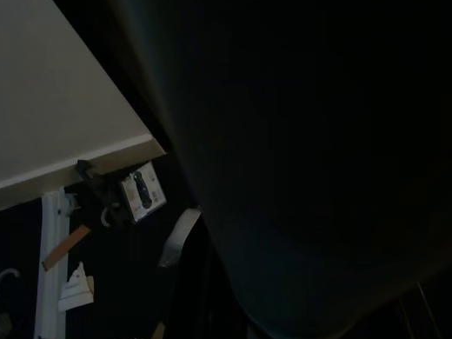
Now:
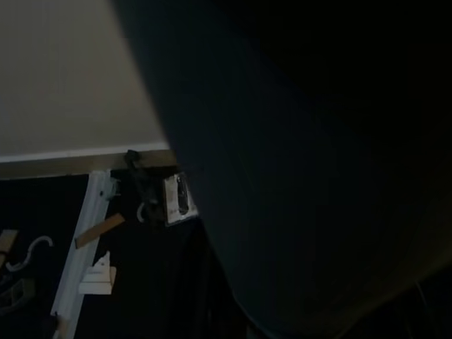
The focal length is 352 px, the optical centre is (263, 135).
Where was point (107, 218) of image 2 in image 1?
[71, 233]
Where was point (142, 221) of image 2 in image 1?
[108, 225]
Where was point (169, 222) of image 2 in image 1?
[136, 219]
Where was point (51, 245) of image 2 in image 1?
[18, 275]
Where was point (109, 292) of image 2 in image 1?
[91, 300]
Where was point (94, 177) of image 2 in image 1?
[47, 199]
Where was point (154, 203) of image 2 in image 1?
[116, 206]
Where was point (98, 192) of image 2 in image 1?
[56, 211]
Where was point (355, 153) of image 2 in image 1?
out of view
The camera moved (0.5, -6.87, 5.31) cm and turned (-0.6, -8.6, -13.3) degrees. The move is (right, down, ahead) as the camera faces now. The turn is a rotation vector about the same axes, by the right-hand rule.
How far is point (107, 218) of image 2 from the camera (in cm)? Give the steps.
In image 1: (71, 233)
Lens distortion: small
Without the rotation = (71, 233) rotated by (0.6, 8.6, 13.3) degrees = (119, 185)
Parallax in y = 185 - 218 = -33 px
Pixels from centre = 185 - 135 = 50 px
Depth = (focal length * move down - pixels from centre * move ahead) / parallax = (352 * (-6.87) - 50 * 5.31) / (-33) = (-2418.24 - 265.5) / (-33) = -2683.74 / (-33) = 81.3 cm
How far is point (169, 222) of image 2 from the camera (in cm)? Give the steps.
In image 1: (136, 219)
Lens distortion: small
Without the rotation = (136, 219) rotated by (0.6, 8.6, 13.3) degrees = (178, 187)
Parallax in y = 187 - 222 = -35 px
Pixels from centre = 187 - 135 = 52 px
Depth = (focal length * move down - pixels from centre * move ahead) / parallax = (352 * (-6.87) - 52 * 5.31) / (-35) = (-2418.24 - 276.12) / (-35) = -2694.36 / (-35) = 77.0 cm
